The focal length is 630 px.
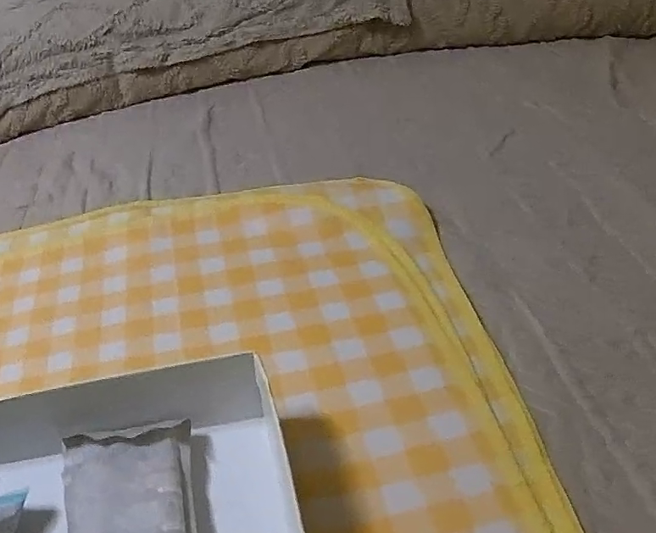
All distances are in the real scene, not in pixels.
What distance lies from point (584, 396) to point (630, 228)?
0.692ft

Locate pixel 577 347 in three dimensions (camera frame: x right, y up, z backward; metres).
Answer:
(0.167, -0.047, -0.396)

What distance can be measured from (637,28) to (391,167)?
25.81 inches

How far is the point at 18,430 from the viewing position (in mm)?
323

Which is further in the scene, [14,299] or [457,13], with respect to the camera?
[457,13]

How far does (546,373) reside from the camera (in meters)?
0.379

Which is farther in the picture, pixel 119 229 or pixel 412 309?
pixel 119 229

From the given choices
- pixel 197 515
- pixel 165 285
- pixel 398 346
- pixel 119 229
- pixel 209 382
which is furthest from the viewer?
pixel 119 229

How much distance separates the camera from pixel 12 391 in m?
0.388

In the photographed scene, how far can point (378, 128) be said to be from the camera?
2.203ft

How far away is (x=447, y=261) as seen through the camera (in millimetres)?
477

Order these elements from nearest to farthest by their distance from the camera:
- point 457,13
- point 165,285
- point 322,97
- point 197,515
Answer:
1. point 197,515
2. point 165,285
3. point 322,97
4. point 457,13

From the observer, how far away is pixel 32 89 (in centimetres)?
75.7

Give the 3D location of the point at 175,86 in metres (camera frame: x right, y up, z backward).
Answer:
(-0.195, 0.249, -0.810)

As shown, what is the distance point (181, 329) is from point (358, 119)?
0.364 meters

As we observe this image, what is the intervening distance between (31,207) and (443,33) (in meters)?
0.607

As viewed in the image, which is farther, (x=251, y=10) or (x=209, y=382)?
(x=251, y=10)

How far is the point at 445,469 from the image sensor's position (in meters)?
0.323

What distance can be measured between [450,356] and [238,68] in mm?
571

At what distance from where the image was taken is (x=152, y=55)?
792 mm

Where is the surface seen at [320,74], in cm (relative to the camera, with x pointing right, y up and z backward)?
(-0.5, 25.8, -81.9)

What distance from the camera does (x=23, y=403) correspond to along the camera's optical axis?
31.7 centimetres

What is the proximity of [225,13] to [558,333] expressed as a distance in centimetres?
62.8
